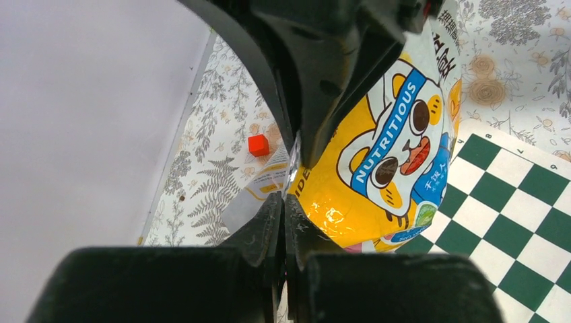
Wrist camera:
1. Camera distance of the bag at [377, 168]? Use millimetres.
200 mm
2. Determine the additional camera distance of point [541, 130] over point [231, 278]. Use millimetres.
315 mm
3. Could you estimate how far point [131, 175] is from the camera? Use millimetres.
469 mm
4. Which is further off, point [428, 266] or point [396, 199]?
point [396, 199]
